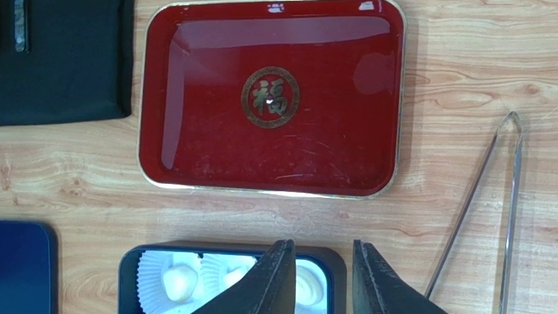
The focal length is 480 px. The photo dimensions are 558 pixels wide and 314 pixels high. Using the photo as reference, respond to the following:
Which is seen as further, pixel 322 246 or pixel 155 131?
pixel 155 131

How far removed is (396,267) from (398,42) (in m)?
0.187

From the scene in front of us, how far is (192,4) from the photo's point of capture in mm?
451

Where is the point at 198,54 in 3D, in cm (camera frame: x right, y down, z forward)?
(-7.3, -9.4, 46.1)

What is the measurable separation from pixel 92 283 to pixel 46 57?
232mm

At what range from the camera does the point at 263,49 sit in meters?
0.440

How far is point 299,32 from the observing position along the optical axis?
430 millimetres

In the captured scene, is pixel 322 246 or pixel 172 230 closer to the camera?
pixel 322 246

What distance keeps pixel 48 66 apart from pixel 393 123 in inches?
13.85

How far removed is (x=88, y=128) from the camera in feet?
1.637

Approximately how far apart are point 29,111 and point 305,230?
311 millimetres

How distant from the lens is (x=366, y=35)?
409mm

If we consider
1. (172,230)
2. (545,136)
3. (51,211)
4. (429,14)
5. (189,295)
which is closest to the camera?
(545,136)

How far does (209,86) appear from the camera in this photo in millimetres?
455

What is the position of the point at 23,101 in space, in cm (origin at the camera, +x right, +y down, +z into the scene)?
(-25.9, -5.5, 51.5)

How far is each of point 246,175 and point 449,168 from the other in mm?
177

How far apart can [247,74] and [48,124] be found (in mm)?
220

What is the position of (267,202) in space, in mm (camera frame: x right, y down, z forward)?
(-9, 41, 429)

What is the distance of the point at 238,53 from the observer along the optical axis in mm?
447

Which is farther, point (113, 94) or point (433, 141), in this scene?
point (113, 94)

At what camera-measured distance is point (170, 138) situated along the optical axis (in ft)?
1.520

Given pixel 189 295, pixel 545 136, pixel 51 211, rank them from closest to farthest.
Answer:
pixel 545 136 < pixel 189 295 < pixel 51 211

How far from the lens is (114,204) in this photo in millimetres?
482
